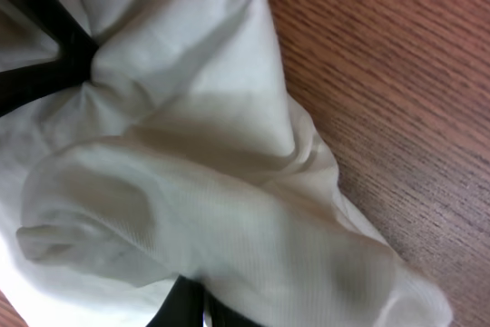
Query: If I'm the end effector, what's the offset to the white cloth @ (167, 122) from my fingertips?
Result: Left: 0.6 inches; up: 1.6 inches; forward: 1.1 inches.
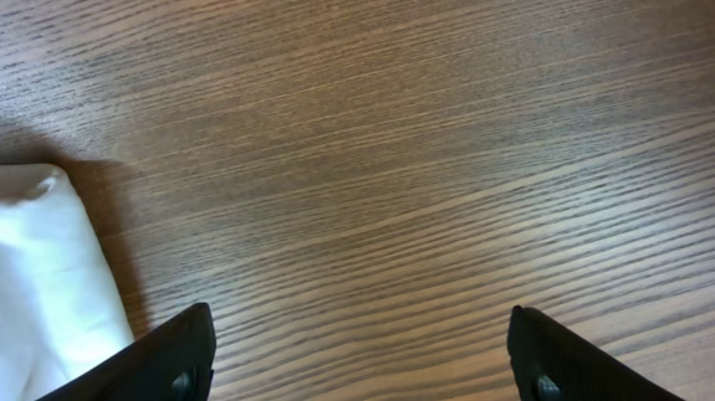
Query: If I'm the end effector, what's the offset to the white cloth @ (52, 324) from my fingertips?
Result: Left: 5.9 inches; down: 2.8 inches; forward: 2.8 inches.
